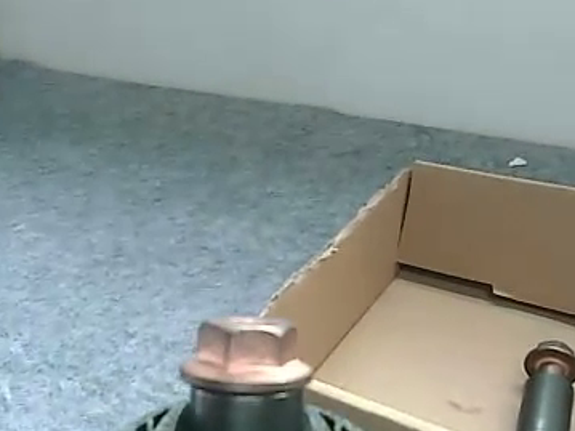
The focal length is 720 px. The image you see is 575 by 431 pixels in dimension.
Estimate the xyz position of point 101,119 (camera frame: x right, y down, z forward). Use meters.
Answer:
(-0.147, -0.075, 0.583)

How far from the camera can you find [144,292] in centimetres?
36.9

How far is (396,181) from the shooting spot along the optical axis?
1.109 ft

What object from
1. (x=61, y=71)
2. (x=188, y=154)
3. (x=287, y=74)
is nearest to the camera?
(x=188, y=154)

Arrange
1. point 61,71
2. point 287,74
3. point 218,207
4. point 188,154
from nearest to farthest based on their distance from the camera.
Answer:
point 218,207 → point 188,154 → point 287,74 → point 61,71

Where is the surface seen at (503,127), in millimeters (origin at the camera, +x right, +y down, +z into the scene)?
(142, -57, 482)

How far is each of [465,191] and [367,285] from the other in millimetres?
62

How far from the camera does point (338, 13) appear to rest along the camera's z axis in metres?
0.513

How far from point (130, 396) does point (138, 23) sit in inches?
15.79

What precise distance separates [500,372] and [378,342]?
0.053 m

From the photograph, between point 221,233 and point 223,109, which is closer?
point 221,233

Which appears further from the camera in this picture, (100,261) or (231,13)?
(231,13)

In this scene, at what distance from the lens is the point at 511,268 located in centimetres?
32.3

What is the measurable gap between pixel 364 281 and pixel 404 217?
4.4cm

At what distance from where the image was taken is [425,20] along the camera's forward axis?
0.480m

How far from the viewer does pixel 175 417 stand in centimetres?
11.2

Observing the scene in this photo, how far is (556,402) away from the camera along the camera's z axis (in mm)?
251

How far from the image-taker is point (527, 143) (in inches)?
18.37

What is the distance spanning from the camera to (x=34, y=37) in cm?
70.7

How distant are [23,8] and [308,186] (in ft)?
1.298

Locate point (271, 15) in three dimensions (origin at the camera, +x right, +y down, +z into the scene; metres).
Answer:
(-0.012, -0.146, 0.544)

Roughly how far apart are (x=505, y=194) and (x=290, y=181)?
0.544 feet

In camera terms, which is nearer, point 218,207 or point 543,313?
point 543,313
